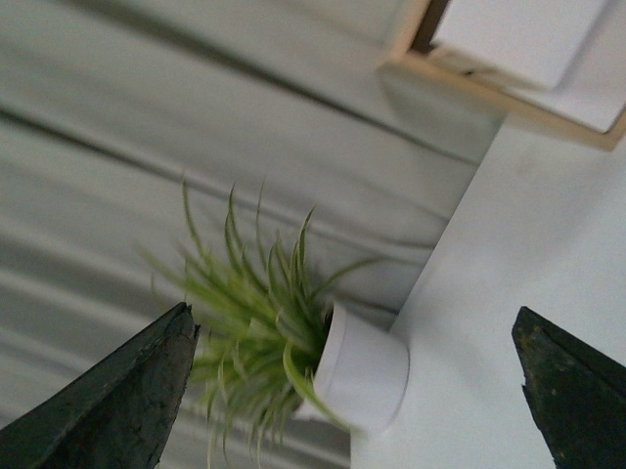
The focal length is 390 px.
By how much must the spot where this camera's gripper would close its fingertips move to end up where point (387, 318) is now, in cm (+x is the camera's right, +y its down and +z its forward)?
(12.5, 11.8, 59.4)

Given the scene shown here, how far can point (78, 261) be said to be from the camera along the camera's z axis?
24.70 inches

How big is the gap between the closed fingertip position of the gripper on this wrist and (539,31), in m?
0.226

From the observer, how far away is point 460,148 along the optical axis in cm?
58.3

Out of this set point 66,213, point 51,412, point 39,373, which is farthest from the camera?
point 39,373

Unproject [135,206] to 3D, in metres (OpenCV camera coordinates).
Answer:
(-0.272, -0.051, 0.596)

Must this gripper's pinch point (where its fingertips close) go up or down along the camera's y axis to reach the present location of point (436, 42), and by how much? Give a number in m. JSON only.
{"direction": "up", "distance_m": 0.141}

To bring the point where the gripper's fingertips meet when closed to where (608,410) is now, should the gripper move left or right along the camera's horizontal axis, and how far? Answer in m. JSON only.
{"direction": "right", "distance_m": 0.045}

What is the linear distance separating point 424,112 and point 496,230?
200 millimetres

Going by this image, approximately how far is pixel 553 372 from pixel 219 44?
1.850 ft

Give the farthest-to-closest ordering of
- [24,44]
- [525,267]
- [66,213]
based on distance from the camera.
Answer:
[66,213], [24,44], [525,267]

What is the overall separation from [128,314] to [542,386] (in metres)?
0.679

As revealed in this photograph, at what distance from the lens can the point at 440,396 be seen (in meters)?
0.462

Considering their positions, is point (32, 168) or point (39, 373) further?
point (39, 373)

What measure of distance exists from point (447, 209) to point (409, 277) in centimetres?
13.2

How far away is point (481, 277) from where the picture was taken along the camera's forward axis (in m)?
0.475

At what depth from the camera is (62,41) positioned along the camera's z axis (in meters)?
0.519

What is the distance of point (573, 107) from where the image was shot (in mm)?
320

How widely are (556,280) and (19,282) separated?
30.10 inches

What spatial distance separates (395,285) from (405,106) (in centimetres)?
29.3

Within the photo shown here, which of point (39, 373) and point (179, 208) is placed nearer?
point (179, 208)

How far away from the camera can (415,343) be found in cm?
58.9

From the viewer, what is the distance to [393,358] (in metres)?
0.567

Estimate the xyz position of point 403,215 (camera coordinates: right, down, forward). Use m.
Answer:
(0.144, -0.039, 0.623)

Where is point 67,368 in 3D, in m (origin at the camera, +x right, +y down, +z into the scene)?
(-0.435, 0.229, 0.688)

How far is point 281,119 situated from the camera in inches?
21.90

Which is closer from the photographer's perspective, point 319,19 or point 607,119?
point 607,119
